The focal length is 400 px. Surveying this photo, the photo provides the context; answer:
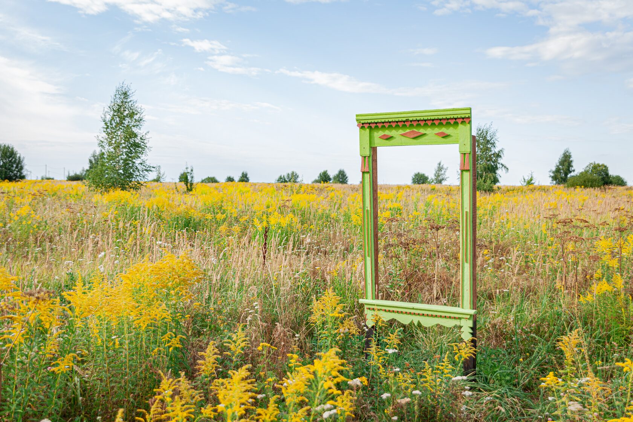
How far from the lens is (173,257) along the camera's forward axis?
286cm

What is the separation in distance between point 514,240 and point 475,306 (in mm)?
4349

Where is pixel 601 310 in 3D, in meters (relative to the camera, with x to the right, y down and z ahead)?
(2.74, 0.95, 3.88)

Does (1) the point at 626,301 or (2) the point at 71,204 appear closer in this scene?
(1) the point at 626,301

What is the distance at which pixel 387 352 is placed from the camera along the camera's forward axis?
10.8 feet

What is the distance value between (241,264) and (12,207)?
6.98 metres

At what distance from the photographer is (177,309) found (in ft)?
9.66

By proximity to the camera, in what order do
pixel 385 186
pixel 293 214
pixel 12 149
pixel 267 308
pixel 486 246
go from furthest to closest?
pixel 12 149 > pixel 385 186 > pixel 293 214 > pixel 486 246 > pixel 267 308

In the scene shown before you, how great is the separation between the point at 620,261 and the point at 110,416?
495cm

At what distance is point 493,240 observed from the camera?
7.00 meters

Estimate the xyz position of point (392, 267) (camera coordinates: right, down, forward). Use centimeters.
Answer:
(93, 70, 497)

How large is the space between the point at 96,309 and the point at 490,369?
10.0 feet

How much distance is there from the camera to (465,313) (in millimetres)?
3230

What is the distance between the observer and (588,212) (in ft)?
31.1

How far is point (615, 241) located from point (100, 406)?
7.77 meters

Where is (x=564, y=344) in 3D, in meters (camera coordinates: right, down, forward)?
(1.89, 1.02, 3.07)

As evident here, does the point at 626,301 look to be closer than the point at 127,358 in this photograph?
No

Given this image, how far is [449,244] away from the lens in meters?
6.54

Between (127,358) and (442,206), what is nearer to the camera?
(127,358)

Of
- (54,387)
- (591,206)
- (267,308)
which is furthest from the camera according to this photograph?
(591,206)

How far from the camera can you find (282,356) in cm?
305

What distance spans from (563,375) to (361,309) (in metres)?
1.80

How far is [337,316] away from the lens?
115 inches
